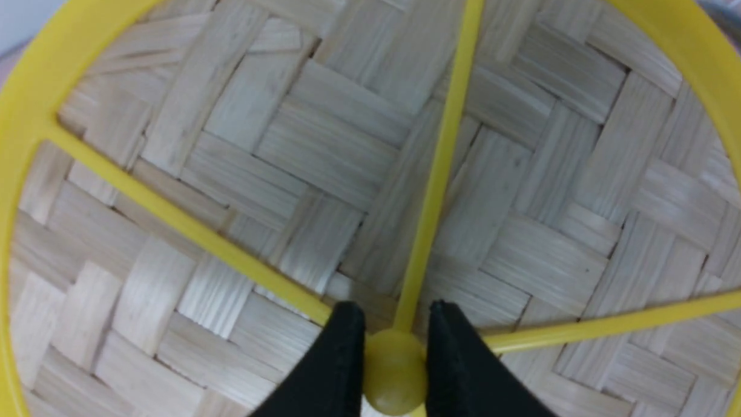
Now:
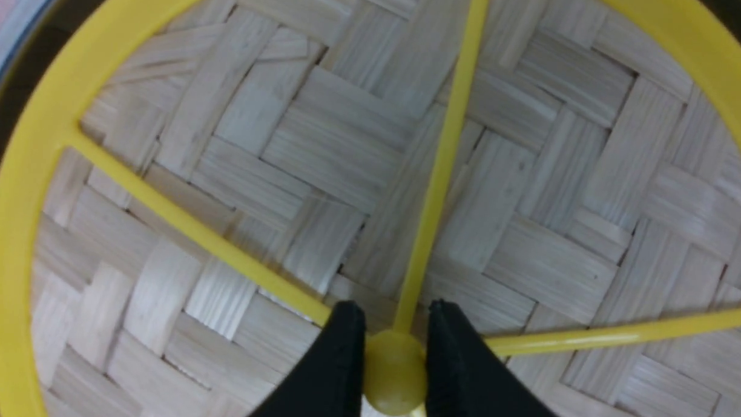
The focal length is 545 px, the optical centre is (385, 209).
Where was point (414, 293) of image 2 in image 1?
moved
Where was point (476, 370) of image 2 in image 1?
on the gripper
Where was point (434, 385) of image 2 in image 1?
on the gripper
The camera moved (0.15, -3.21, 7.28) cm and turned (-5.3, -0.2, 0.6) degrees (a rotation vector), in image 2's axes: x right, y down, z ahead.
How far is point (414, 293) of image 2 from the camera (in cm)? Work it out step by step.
In image 1: it moved, so can't triangulate
Estimated depth ≈ 12.2 cm
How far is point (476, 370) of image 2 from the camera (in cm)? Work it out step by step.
In image 1: it moves with the camera, so can't triangulate
Estimated depth ≈ 8.7 cm
